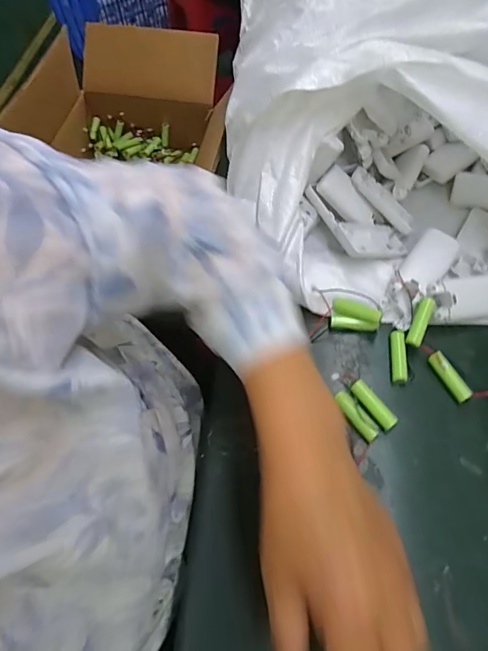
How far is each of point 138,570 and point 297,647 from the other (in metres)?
0.095

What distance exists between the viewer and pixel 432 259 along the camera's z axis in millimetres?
425

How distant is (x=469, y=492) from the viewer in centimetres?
35.3

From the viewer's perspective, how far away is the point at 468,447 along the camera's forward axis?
0.368 meters

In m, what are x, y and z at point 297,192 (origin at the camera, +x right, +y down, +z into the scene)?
(0.058, -0.141, 0.412)

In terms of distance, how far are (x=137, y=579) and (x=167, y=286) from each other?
0.566 ft

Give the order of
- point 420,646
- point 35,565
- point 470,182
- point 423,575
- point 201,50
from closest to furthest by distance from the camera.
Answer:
1. point 35,565
2. point 420,646
3. point 423,575
4. point 470,182
5. point 201,50

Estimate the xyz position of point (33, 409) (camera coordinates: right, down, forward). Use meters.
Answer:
(-0.099, 0.037, 0.221)

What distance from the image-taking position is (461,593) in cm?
32.8

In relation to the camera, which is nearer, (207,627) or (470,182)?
(207,627)

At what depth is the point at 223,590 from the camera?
0.354 meters

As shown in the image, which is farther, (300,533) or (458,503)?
(458,503)

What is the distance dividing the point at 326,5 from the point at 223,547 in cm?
62.3

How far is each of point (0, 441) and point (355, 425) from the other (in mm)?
275

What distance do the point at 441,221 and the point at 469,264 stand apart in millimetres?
74

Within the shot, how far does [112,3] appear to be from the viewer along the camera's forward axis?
1545mm

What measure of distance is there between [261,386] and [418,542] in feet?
0.655

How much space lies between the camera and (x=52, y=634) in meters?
0.226

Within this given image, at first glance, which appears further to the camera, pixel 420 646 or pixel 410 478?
pixel 410 478

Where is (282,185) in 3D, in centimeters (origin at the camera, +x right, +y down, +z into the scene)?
(4.3, -14.7, 41.0)

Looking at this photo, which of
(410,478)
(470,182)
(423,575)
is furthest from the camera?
(470,182)

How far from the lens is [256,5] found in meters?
0.576

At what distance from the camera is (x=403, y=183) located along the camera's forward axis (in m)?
0.474
